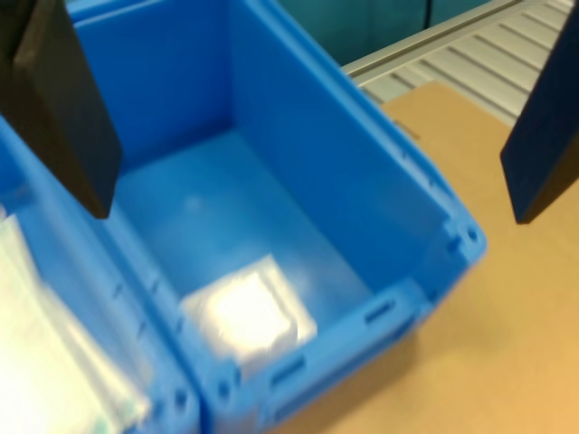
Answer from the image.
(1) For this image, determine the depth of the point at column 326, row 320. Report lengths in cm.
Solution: 34.9
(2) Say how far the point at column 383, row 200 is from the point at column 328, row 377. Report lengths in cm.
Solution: 10.1
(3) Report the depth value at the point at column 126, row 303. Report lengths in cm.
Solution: 22.1
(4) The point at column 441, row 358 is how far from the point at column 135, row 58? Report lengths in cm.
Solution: 26.3
